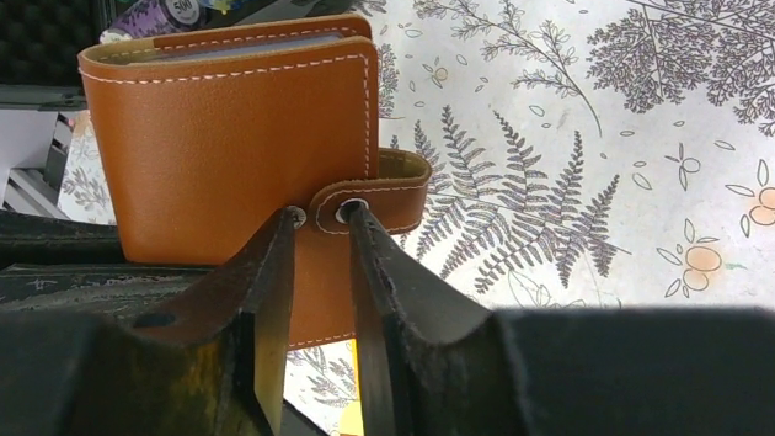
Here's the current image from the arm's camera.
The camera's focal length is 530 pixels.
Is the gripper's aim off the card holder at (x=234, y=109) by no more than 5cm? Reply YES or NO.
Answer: YES
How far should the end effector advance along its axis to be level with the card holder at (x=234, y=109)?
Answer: 1.0cm.
